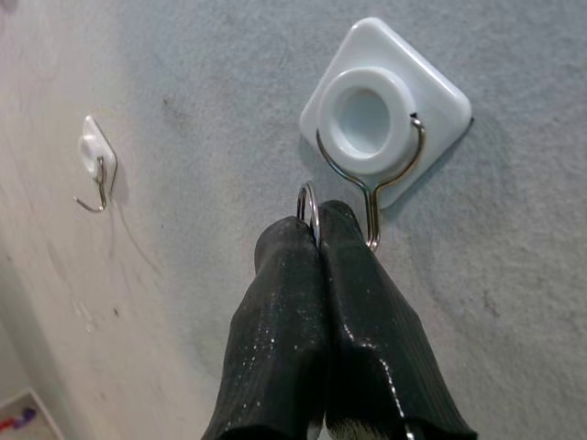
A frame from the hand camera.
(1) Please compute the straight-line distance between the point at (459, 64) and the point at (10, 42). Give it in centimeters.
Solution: 39.2
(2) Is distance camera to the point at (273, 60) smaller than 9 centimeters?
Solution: No
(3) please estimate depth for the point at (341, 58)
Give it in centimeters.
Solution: 11.0
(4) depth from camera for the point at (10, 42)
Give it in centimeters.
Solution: 32.6
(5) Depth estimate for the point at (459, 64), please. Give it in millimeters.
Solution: 94
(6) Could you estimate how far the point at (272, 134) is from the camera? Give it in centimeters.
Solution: 14.6
